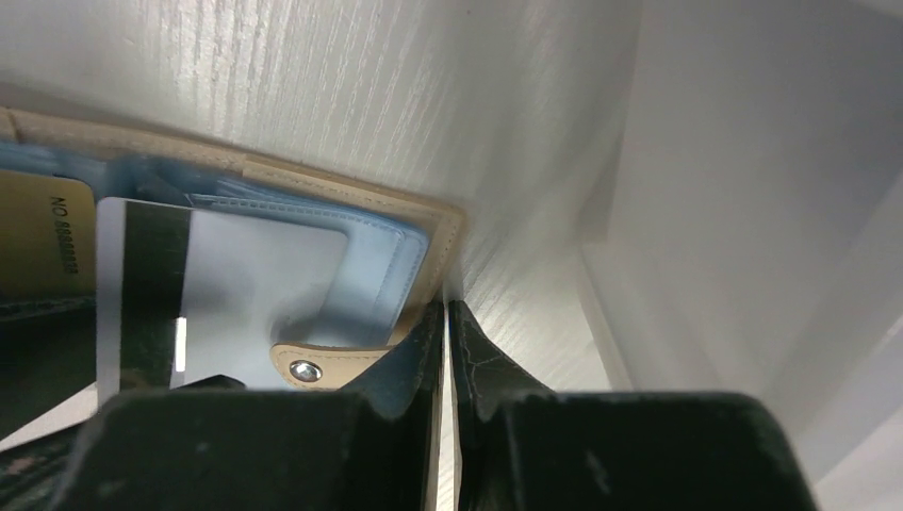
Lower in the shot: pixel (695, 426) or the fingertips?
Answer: pixel (695, 426)
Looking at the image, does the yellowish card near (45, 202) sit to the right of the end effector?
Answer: no
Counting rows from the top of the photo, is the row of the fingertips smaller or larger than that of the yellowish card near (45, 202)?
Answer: larger
